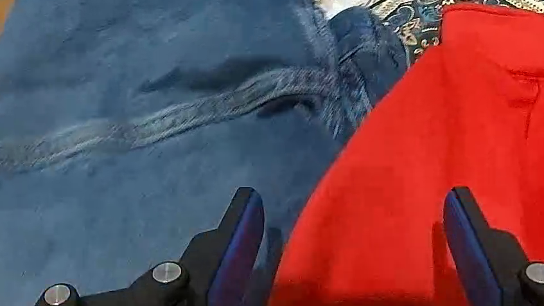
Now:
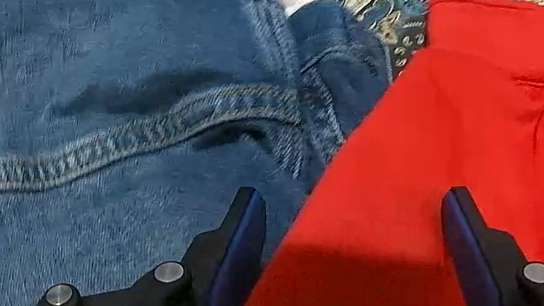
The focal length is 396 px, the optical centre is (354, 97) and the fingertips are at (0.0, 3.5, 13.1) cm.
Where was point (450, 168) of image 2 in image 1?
[452, 141]
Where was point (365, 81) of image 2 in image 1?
[389, 70]
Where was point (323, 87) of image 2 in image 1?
[356, 74]
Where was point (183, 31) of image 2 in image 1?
[248, 28]
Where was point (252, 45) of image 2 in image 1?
[302, 40]
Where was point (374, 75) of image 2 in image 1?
[395, 66]
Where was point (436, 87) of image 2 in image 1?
[443, 77]
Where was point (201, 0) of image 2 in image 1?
[260, 5]
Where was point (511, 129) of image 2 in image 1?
[507, 113]
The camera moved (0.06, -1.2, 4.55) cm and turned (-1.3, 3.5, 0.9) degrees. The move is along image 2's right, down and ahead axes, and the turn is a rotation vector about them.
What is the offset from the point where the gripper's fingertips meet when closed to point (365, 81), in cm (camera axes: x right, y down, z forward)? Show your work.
In image 1: (389, 70)
Lens distortion: small
Without the rotation = (389, 70) rotated by (1.3, -3.5, -0.9) degrees = (364, 61)
Disparity in y = 61 - 81 = -20 px
Pixels from centre = 61 - 97 = -36 px
Depth = (focal length * move down - pixels from centre * move ahead) / disparity = (396 * (-1.2) - (-36) * 4.55) / (-20) = (-475.2 - (-163.8)) / (-20) = -311.4 / (-20) = 15.6 cm
Right of the camera = (x - centre x) * depth / focal length = (365 - 354) * 15.6 / 396 = 0.4 cm
Down from the camera = (y - centre y) * depth / focal length = (81 - 97) * 15.6 / 396 = -0.6 cm
Offset = (right, down, depth) - fingertips = (0.4, -0.6, 15.6) - (0.0, 3.5, 13.1) = (0.4, -4.1, 2.5) cm
If I closed now, would that point be between the fingertips? no
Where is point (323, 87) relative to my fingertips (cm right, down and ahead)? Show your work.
In image 1: (356, 74)
Lens distortion: small
Without the rotation = (356, 74) rotated by (1.3, -3.5, -0.9) degrees = (331, 65)
Disparity in y = 65 - 87 = -22 px
Pixels from centre = 65 - 97 = -32 px
Depth = (focal length * move down - pixels from centre * move ahead) / disparity = (396 * (-1.2) - (-32) * 4.55) / (-22) = (-475.2 - (-145.6)) / (-22) = -329.6 / (-22) = 15.0 cm
Right of the camera = (x - centre x) * depth / focal length = (323 - 354) * 15.0 / 396 = -1.2 cm
Down from the camera = (y - centre y) * depth / focal length = (87 - 97) * 15.0 / 396 = -0.4 cm
Offset = (right, down, depth) - fingertips = (-1.2, -0.4, 15.0) - (0.0, 3.5, 13.1) = (-1.2, -3.9, 1.9) cm
If I closed now, would that point be between the fingertips? no
